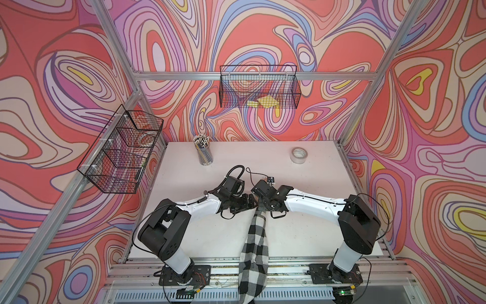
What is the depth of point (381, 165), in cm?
90.1
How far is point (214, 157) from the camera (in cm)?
115.4
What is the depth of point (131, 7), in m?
0.718
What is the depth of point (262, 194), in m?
0.697
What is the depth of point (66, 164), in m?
0.581
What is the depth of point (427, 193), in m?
0.682
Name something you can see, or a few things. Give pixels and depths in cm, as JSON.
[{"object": "yellow sticky notes", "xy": [267, 101], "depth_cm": 92.6}, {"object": "black white checkered sleeve", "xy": [253, 265], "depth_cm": 72.9}]
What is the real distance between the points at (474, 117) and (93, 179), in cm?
119.8
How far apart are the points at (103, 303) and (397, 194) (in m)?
1.271
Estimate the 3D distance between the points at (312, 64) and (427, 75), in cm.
43.4
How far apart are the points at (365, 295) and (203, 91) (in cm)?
114.7
